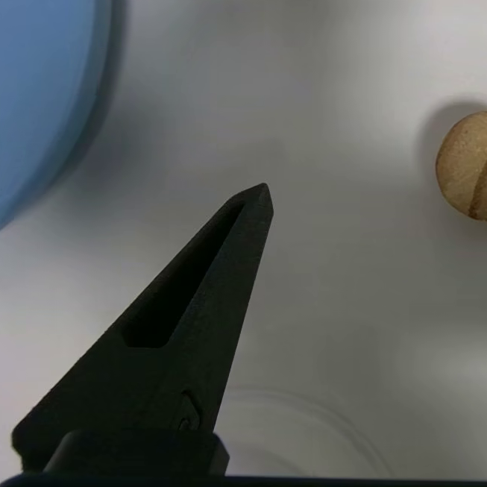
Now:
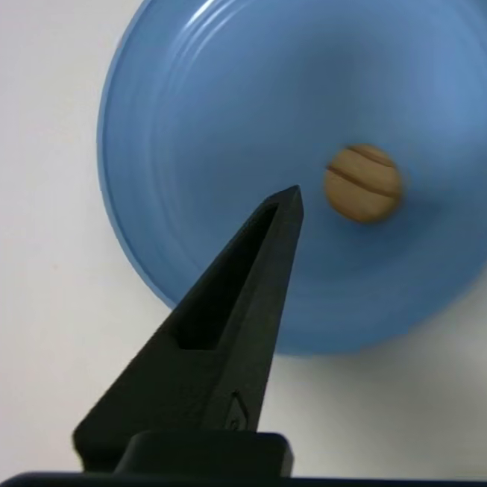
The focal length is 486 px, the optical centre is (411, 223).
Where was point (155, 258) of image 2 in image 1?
out of view
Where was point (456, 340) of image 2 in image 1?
[135, 227]
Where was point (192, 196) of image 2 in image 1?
out of view
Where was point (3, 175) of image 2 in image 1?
out of view
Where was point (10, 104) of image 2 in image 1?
out of view
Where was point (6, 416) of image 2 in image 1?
out of view
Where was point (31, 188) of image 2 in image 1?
out of view
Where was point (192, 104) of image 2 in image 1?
out of view
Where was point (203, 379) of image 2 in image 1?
on the gripper
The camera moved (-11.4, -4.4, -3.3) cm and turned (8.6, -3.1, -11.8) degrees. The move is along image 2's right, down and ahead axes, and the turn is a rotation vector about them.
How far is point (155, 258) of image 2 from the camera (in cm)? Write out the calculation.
Same point in image 1: out of view, so can't triangulate
Depth by eye ≈ 22.1 cm
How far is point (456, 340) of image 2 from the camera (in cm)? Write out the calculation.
Same point in image 1: (135, 227)
Lens distortion: small
Corrected for the turn = (135, 227) rotated by (-8.6, 3.1, 11.8) degrees = (165, 246)
Shift in x = 165 - 456 = -291 px
Pixels from centre = 165 - 411 = -246 px
Depth = (focal length · move right - pixels from centre · move ahead) / shift = (486 · (-11.4) - (-246) · (-3.3)) / (-291) = (-5540.4 - 811.8) / (-291) = -6352.2 / (-291) = 21.8 cm
